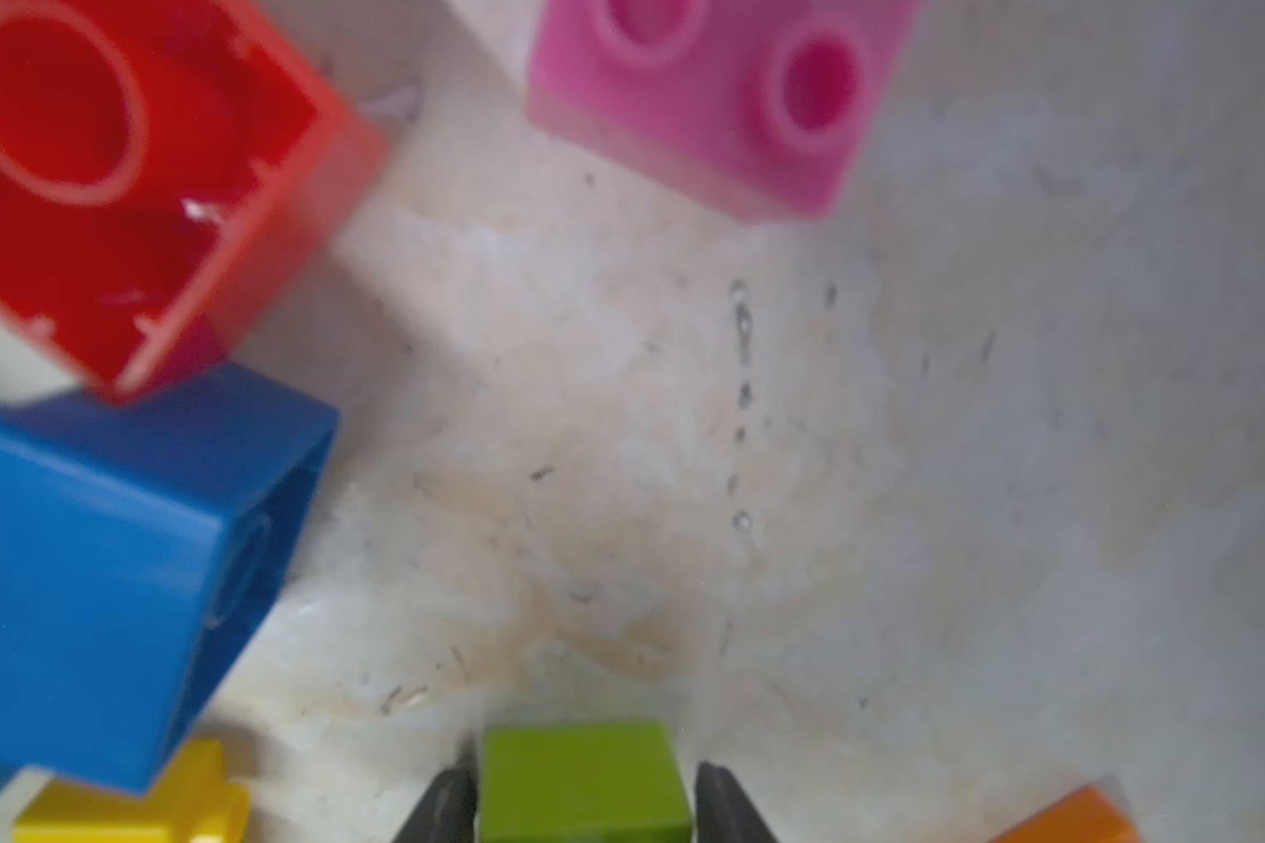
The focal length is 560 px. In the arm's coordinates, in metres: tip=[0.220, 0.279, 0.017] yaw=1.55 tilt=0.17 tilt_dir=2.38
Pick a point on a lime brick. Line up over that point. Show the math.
Lime brick: at (583, 804)
Going straight down, the gripper lands at: (592, 782)
Offset right in the image: about -0.003 m
Offset up in the image: about 0.009 m, ignoring height (the point only appears below the landing spot because of the viewpoint)
Image right, in the arm's axes = (cos(yaw), sin(yaw)) = (cos(1.55), sin(1.55)) = (0.021, 1.000)
Image up, in the arm's axes = (-sin(yaw), cos(yaw)) = (-1.000, 0.021)
Move = offset right * image right + offset up * image up = -0.003 * (0.021, 1.000) + 0.009 * (-1.000, 0.021) = (-0.009, -0.003) m
Goal = tip + move = (0.220, 0.279) + (-0.009, -0.003) = (0.211, 0.276) m
Length of the move = sqrt((-0.009)^2 + (-0.003)^2) = 0.009 m
Already lined up (within 0.02 m)? 0.009 < 0.02, so yes
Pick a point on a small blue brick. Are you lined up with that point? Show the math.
Small blue brick: at (100, 572)
Going straight down, the gripper lands at: (592, 782)
Offset right in the image: about -0.045 m
Offset up in the image: about 0.056 m
Image right, in the arm's axes = (cos(yaw), sin(yaw)) = (cos(1.55), sin(1.55)) = (0.021, 1.000)
Image up, in the arm's axes = (-sin(yaw), cos(yaw)) = (-1.000, 0.021)
Move = offset right * image right + offset up * image up = -0.045 * (0.021, 1.000) + 0.056 * (-1.000, 0.021) = (-0.057, -0.044) m
Goal = tip + move = (0.220, 0.279) + (-0.057, -0.044) = (0.163, 0.235) m
Length of the move = sqrt((-0.057)^2 + (-0.044)^2) = 0.072 m
Lined up (within 0.02 m)? 0.072 >= 0.02, so no
